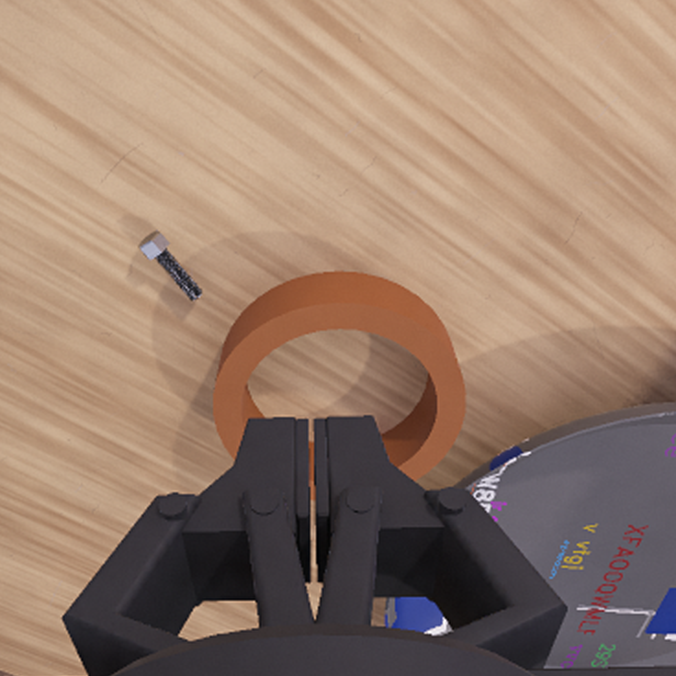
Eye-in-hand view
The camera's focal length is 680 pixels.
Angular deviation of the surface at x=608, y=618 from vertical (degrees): 90
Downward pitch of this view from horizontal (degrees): 57
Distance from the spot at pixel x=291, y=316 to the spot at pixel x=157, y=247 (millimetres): 54
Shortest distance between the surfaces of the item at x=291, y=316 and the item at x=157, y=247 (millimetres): 18
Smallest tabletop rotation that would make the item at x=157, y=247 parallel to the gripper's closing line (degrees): 58
